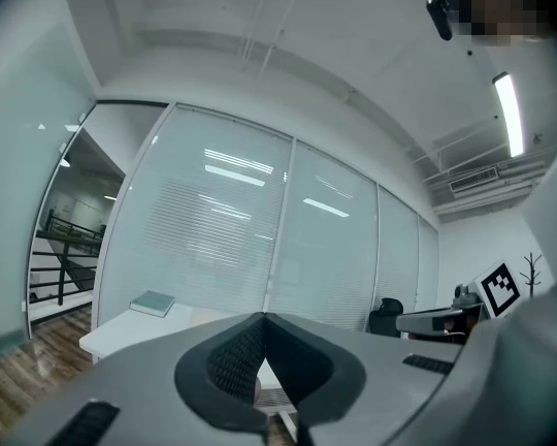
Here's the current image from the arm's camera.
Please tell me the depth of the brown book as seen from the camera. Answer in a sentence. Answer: I can't find the brown book in this picture.
Find the green book. Give the pixel, then the depth in mm. Answer: (153,304), 539 mm
depth of the spot at (171,211)
Answer in a sentence. Answer: That's 860 mm.
